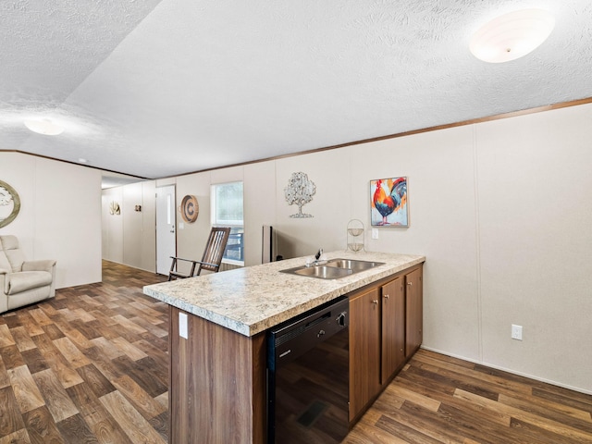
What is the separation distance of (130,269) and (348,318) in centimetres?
670

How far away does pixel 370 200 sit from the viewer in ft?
10.2

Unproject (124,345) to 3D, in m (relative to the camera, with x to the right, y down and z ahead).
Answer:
(-1.69, 1.22, 2.74)

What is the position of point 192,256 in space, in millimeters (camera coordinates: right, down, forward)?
(-2001, 673, 5387)

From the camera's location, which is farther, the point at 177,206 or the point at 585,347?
the point at 177,206

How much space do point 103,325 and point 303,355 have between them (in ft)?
10.3

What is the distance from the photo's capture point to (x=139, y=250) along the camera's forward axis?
6.68 m

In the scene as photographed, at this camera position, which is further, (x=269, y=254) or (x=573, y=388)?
(x=269, y=254)

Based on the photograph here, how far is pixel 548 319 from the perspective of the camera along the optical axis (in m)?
2.17

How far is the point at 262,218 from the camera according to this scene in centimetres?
423

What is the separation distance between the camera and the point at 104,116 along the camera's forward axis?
2.77m

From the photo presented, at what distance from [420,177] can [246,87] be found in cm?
184

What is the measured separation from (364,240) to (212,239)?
1939mm

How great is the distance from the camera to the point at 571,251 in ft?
6.87

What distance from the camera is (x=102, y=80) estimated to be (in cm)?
207

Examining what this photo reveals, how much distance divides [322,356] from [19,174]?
19.3 feet

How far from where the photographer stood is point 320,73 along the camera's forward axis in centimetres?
185

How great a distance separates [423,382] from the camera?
2.18 m

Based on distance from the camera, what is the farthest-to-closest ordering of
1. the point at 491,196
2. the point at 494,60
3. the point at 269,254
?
1. the point at 269,254
2. the point at 491,196
3. the point at 494,60

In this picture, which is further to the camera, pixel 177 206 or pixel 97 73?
pixel 177 206

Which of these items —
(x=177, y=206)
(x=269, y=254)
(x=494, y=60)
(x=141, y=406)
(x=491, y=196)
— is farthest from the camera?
(x=177, y=206)

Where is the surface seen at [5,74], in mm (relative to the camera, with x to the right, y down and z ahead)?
(-2160, -1095, 2061)

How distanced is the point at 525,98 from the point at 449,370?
7.34 ft
